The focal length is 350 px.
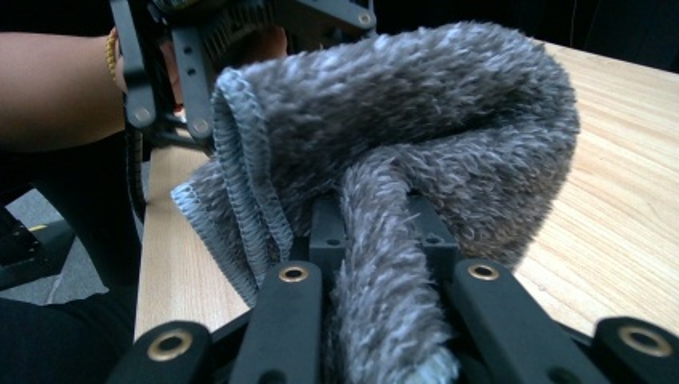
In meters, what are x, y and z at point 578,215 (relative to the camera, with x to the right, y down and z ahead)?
(0.173, 0.017, 0.249)

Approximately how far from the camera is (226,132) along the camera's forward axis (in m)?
0.08

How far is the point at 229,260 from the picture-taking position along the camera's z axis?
0.10 m

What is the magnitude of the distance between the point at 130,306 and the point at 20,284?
1.17 m

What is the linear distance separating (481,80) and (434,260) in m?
0.05

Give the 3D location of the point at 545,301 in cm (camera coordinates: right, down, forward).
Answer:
(11.9, 6.3, 19.9)

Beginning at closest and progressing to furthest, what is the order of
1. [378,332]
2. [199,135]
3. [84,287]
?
[378,332] < [199,135] < [84,287]

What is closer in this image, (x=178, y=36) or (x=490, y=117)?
(x=490, y=117)

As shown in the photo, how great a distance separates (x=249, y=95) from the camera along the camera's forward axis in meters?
0.07

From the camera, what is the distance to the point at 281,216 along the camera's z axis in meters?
0.09

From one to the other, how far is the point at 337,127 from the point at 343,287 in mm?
37

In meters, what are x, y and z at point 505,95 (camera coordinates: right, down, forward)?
(0.044, -0.026, 0.092)

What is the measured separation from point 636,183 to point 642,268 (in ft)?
0.31

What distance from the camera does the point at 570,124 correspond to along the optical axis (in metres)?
0.10

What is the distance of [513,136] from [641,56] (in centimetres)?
166.3

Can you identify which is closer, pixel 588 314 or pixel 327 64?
pixel 327 64

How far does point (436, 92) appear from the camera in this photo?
0.283 ft

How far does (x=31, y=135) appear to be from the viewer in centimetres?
27.5

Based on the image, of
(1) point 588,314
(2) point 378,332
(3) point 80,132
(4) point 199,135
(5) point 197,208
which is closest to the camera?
(2) point 378,332

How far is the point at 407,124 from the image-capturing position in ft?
0.29

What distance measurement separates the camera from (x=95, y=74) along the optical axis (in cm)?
24.9

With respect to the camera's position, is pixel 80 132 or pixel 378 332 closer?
pixel 378 332

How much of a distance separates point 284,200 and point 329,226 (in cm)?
1.4
